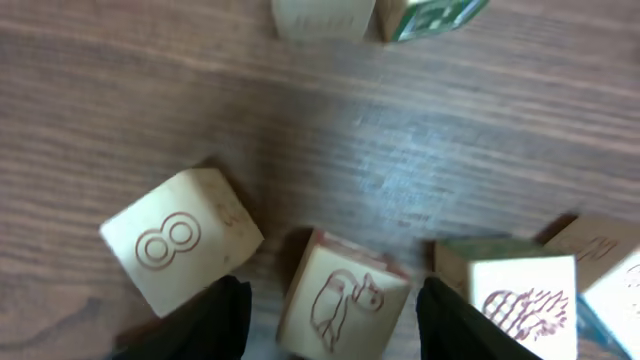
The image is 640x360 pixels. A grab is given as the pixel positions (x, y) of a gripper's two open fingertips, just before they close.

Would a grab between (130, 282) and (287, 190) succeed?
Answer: Yes

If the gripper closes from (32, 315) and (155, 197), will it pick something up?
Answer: No

